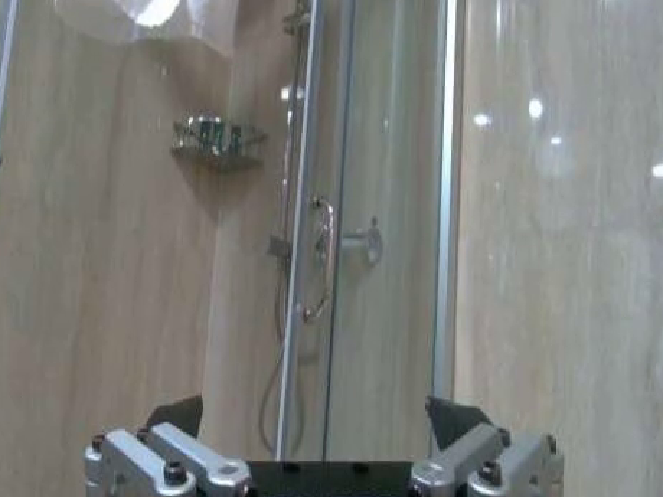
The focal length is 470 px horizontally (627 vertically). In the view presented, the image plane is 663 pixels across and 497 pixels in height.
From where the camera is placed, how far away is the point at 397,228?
3.855 ft

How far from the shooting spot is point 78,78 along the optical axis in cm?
127.5

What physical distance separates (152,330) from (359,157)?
29.16 inches

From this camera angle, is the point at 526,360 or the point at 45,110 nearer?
the point at 526,360

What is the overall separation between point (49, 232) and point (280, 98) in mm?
738

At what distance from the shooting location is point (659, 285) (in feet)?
2.678

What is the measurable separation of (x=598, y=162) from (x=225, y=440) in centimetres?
110.4

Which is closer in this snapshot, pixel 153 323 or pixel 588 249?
pixel 588 249

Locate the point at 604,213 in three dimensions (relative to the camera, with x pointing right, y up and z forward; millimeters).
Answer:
(480, 46, 879)

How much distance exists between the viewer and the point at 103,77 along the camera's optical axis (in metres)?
1.333

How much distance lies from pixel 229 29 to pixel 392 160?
0.653m

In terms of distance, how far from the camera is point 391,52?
1258 mm

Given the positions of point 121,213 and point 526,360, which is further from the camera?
point 121,213

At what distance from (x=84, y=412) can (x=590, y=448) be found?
119.6cm

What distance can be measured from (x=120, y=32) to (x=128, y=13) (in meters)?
0.073

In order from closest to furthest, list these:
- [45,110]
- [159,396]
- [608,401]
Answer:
[608,401] → [45,110] → [159,396]

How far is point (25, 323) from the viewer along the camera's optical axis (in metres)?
1.137

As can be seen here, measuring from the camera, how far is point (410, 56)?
1.218 metres

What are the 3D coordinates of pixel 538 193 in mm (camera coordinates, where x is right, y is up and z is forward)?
(398, 80, 954)

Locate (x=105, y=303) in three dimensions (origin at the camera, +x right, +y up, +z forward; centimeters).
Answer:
(-64.9, -11.7, 130.4)

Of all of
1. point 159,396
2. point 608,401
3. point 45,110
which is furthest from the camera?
point 159,396

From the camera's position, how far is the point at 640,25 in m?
0.884

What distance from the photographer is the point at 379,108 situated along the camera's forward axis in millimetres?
1261
